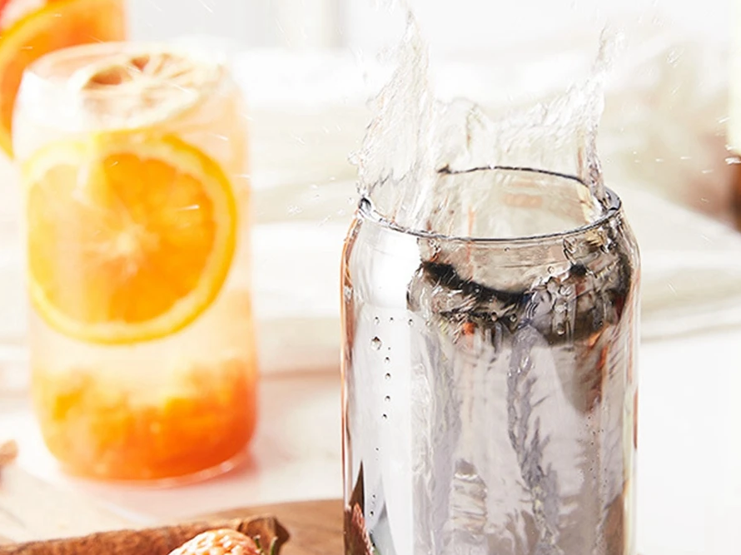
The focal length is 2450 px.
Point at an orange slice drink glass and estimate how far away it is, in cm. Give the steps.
Pixel: (138, 261)
Endpoints: (120, 42), (153, 480)
Size in pixels = √((153 − 120)² + (480 − 42)²) = 439 px
Physical size ≈ 12.9 cm
Depth = focal length × physical size ÷ size in pixels = 2450 × 12.9 ÷ 439 = 72.0 cm
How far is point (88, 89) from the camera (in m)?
0.705
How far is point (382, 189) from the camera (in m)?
0.559
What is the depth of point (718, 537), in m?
0.718
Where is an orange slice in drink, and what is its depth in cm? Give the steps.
Pixel: (125, 235)
Endpoints: (37, 310), (213, 161)
Size in pixels = √((213 − 37)² + (310 − 161)²) = 231 px
Physical size ≈ 6.7 cm
Depth = focal length × physical size ÷ size in pixels = 2450 × 6.7 ÷ 231 = 71.1 cm
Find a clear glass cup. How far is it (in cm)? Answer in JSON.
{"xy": [490, 451], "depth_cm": 54.3}
